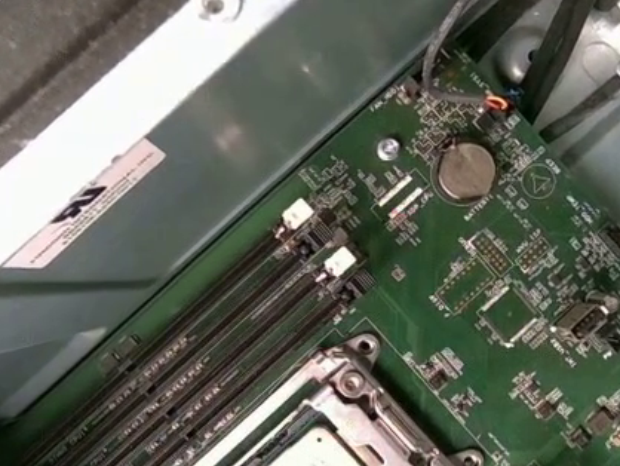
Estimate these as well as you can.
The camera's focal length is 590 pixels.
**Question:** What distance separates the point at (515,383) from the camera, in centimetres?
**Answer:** About 20.4 cm.

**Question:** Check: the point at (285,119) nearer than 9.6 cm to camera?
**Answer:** No.

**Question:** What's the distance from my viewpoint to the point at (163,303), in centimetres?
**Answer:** About 20.3 cm.

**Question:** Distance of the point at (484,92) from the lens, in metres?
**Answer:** About 0.212 m.

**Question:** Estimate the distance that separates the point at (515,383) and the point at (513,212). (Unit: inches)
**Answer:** About 2.4 in.

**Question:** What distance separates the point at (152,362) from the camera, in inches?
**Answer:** About 7.9 in.

